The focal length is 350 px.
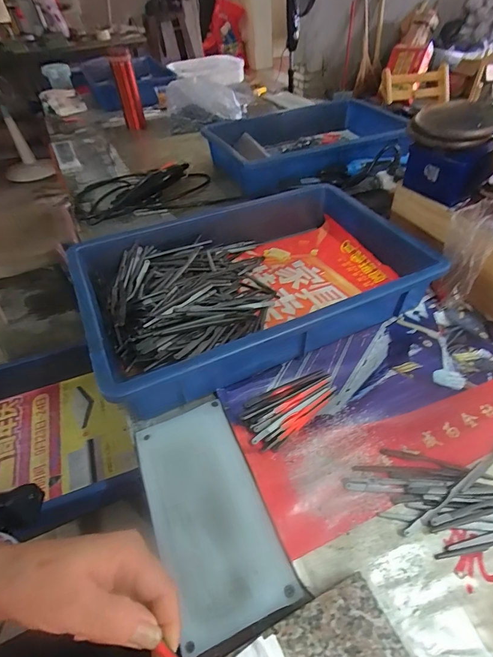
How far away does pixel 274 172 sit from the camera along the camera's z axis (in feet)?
2.376

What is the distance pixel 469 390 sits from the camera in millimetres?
381

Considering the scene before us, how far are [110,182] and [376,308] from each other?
0.702 m

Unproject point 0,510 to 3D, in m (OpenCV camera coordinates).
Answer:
(-0.202, 0.151, 0.297)

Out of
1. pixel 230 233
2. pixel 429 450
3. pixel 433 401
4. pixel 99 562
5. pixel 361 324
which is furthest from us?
pixel 230 233

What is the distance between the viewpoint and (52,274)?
69.09 inches

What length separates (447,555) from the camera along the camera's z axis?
270mm

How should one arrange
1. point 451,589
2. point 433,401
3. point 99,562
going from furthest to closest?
point 433,401 → point 451,589 → point 99,562

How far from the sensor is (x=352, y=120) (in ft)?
3.260

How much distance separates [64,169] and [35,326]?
2.784 ft

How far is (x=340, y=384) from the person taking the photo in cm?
40.1

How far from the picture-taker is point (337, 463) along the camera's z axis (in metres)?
0.333

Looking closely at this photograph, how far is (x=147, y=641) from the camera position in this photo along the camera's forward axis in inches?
8.13

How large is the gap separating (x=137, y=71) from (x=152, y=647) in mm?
1953

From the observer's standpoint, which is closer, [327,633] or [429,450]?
[327,633]

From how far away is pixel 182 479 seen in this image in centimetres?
32.9

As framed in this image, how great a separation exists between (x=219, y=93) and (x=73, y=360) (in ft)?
2.877

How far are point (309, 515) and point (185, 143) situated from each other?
105.0 cm

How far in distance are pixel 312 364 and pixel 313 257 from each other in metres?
0.231

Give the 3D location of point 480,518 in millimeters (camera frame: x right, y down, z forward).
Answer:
(206, 167, 284)

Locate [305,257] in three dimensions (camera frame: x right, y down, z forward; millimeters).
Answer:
(99, -115, 583)

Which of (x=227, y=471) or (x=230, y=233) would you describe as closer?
(x=227, y=471)

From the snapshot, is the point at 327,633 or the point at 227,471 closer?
the point at 327,633
